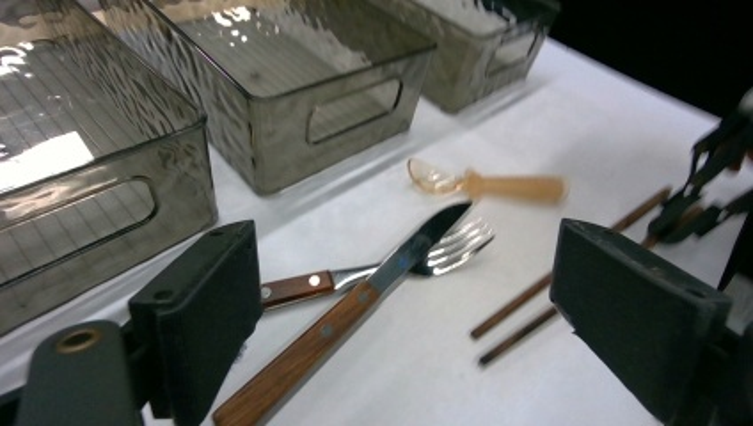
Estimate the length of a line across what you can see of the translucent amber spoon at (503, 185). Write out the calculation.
Physical size ≈ 12.0 cm
Edges: (411, 174), (566, 194)
Size in pixels = √((566 - 411)² + (194 - 174)²) = 156 px
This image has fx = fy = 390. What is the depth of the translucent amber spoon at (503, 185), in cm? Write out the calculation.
Depth = focal length · physical size / size in pixels = 390 · 12.0 / 156 = 30.0 cm
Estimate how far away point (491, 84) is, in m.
0.38
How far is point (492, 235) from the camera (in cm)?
26.8
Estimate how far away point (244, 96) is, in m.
0.20
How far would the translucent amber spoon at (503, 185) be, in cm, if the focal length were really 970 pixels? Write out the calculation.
Depth = focal length · physical size / size in pixels = 970 · 12.0 / 156 = 74.6 cm
